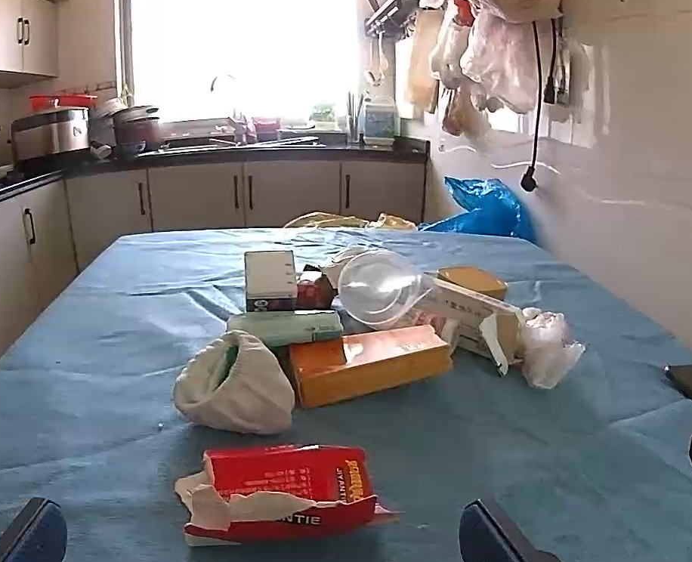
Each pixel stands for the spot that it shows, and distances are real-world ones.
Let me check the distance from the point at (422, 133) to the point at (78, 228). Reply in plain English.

A string stretched from the point at (422, 133) to the point at (78, 228) would measure 1.44m.

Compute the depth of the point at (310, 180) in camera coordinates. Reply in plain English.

The point at (310, 180) appears at a camera distance of 1.76m.

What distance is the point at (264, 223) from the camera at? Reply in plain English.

The camera is separated from the point at (264, 223) by 1.78m.

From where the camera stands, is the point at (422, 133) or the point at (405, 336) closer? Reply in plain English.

Measured from the camera, the closer of the point at (422, 133) and the point at (405, 336) is the point at (405, 336).

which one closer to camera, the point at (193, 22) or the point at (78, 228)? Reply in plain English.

From the camera's viewpoint, the closer of the point at (193, 22) and the point at (78, 228) is the point at (78, 228).

